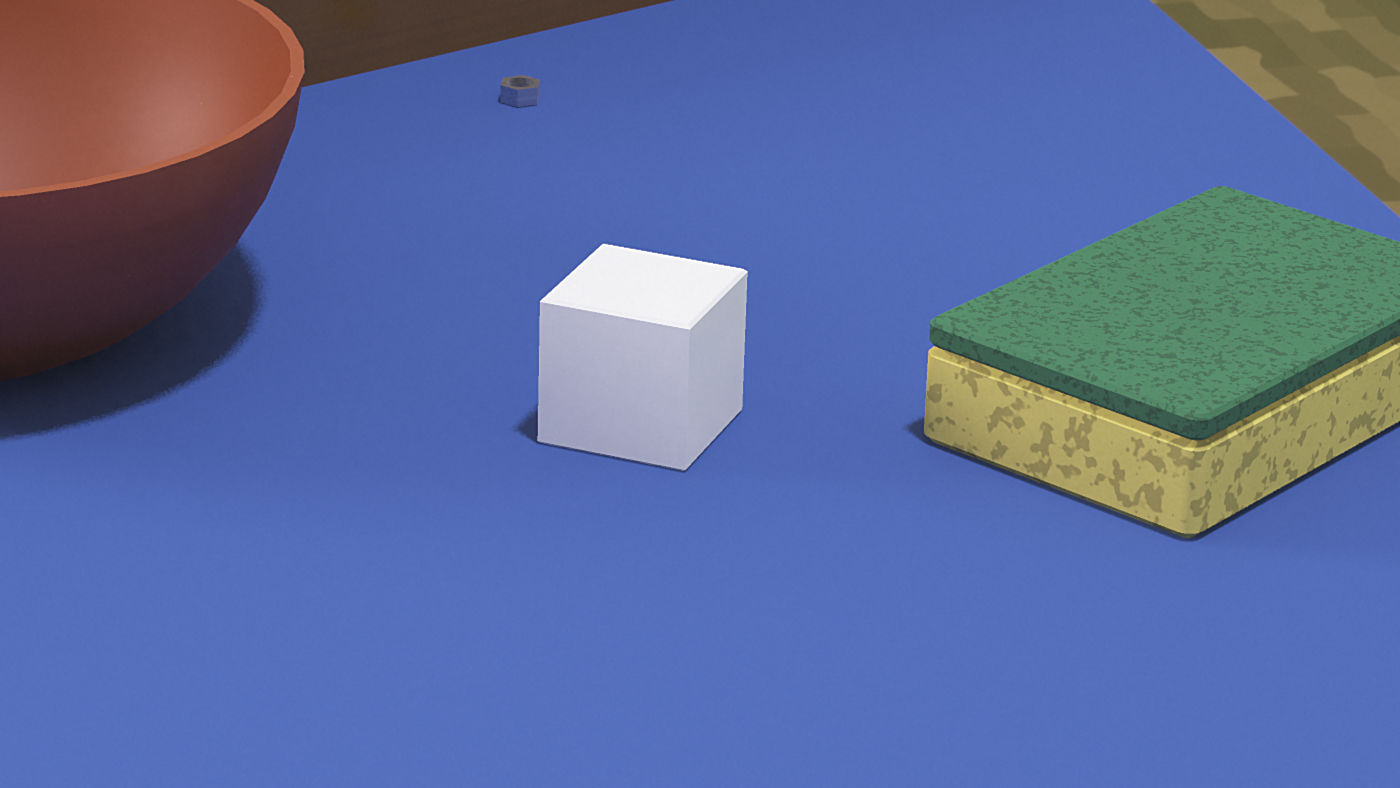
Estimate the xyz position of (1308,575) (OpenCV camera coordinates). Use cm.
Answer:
(12.5, 3.7, 88.4)

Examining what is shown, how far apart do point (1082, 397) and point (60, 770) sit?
235mm

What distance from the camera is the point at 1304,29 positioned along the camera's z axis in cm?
396.4

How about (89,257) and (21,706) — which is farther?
(89,257)

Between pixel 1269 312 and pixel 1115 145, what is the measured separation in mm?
175

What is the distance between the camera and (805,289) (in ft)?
3.317

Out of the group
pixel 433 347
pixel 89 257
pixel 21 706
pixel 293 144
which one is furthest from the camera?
pixel 293 144

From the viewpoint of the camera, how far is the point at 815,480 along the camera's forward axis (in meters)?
0.917

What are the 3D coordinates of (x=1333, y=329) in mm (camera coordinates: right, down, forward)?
(136, -14, 926)

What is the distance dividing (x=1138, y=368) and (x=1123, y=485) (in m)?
0.025

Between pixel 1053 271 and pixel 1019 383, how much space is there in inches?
1.82

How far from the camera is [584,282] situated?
92.4cm

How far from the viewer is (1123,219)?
105.7cm

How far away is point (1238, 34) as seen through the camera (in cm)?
394.6

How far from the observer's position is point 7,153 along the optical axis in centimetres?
102.3

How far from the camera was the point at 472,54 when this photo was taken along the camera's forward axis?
1148 millimetres

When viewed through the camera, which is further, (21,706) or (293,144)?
(293,144)
